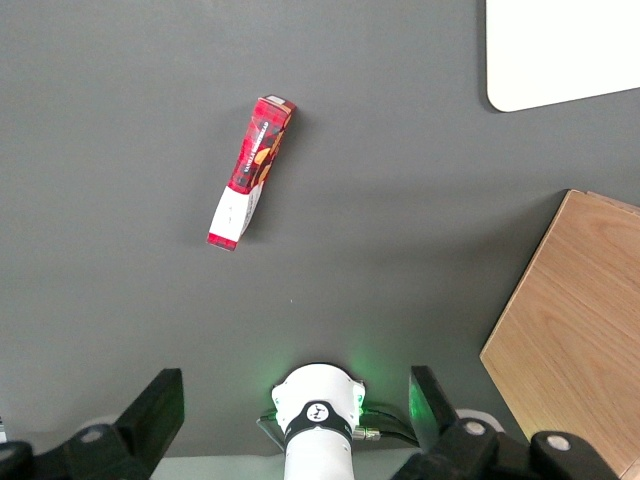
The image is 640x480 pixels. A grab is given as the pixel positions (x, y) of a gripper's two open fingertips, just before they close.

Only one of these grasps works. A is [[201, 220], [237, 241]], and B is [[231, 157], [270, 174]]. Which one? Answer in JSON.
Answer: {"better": "B", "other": "off_balance"}

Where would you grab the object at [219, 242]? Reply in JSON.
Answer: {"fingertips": [[223, 160], [275, 178]]}

